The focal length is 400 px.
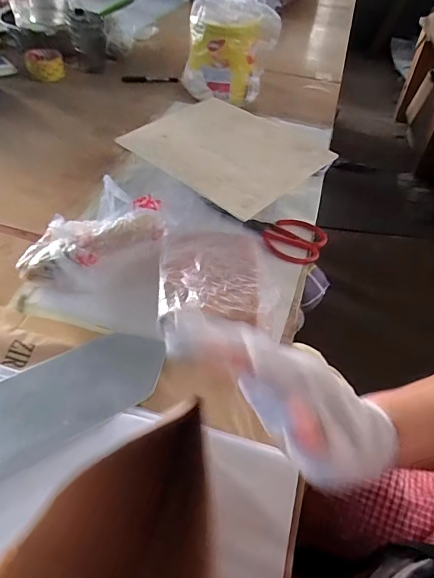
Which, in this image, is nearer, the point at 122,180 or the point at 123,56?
the point at 122,180

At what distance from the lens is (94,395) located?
0.415 m

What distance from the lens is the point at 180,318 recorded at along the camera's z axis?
1.426ft

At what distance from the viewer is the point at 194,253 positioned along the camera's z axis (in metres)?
0.505

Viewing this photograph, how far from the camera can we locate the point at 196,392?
0.424 meters

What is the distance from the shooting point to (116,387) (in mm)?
420

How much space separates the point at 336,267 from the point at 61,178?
3.875 feet

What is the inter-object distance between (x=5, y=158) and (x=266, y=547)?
2.473 feet

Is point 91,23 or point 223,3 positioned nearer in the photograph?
point 223,3

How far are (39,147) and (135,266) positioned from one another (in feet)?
1.396

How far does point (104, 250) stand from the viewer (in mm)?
519

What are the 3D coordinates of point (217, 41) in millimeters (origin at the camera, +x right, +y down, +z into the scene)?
(2, -534, 859)

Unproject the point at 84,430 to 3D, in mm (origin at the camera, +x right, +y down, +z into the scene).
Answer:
(-131, 140, 393)

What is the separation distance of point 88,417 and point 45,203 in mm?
401

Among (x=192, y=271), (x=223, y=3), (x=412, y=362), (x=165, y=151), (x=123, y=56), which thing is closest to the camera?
(x=192, y=271)

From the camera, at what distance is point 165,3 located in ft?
5.736

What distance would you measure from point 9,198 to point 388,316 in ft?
4.769

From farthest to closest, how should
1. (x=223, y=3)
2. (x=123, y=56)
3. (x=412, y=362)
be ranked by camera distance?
(x=412, y=362), (x=123, y=56), (x=223, y=3)

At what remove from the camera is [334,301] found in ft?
5.410

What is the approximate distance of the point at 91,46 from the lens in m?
0.995

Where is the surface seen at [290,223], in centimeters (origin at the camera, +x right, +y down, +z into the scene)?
(11.9, -10.6, 64.7)

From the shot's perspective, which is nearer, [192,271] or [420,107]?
[192,271]

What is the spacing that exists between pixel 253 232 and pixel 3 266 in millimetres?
363
